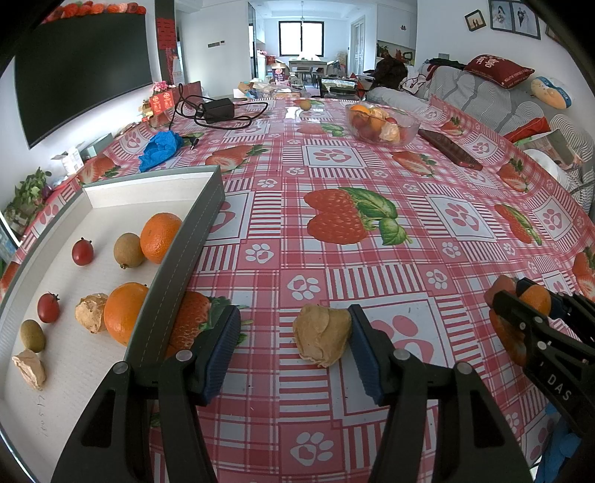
Q: Of the two, the spot at pixel (303, 74) and the spot at pixel (325, 401), which is closest to the camera?
A: the spot at pixel (325, 401)
Q: please estimate depth for the husked physalis at (321, 334)
A rough figure will do. Don't use digits.
A: ten centimetres
Q: Is the spot at pixel (225, 132) nearer to the camera than the spot at pixel (306, 190), or the other way round?
A: the spot at pixel (306, 190)
Q: Give me the depth of the spot at pixel (248, 193). A rough figure will do. Don't use digits.
A: twenty-one centimetres
Q: Depth of the spot at pixel (283, 361) from the viewer? A rough figure will do. Don't use digits.
A: eleven centimetres
Q: For the log: distance between the spot at pixel (248, 193) and the husked physalis at (321, 334)? A rough figure will do. Don't use digits.
A: fifteen centimetres
Q: How far is the spot at pixel (141, 355) from where the picture was taken? A rough figure will do. Don't use digits.
A: eight centimetres
